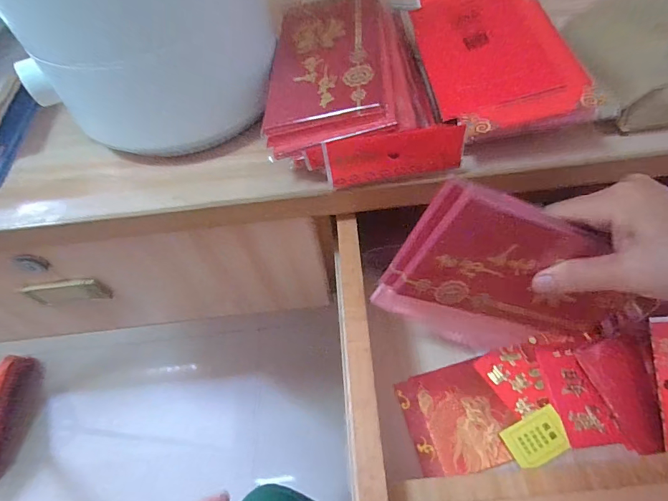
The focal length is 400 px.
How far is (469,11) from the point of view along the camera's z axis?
365 millimetres

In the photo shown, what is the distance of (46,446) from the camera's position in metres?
1.117

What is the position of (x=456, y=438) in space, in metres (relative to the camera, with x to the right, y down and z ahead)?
(0.106, 0.161, 0.336)

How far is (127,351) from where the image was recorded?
1251 millimetres

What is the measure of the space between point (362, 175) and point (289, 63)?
0.115m

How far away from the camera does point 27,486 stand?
1.082m

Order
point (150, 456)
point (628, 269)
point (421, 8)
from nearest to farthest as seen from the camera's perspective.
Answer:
point (628, 269)
point (421, 8)
point (150, 456)

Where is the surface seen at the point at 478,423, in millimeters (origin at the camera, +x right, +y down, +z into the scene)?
(126, 150, 340)

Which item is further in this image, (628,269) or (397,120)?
(397,120)

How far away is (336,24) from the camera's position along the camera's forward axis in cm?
34.8

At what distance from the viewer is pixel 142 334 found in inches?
49.83

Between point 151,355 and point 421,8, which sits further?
point 151,355

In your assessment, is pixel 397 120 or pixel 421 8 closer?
pixel 397 120

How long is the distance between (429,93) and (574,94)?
0.101 metres

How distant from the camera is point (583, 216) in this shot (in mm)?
237

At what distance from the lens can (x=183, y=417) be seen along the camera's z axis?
130.0cm

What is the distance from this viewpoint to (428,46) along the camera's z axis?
0.350 meters

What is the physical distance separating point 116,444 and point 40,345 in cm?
36.1

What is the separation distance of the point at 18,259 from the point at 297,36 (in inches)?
12.36

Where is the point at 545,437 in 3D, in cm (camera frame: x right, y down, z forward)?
(17.9, 15.8, 32.7)

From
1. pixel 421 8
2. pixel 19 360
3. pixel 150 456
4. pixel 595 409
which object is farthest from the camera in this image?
pixel 150 456

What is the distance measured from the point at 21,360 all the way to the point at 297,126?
121.2cm

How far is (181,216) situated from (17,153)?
0.596 feet
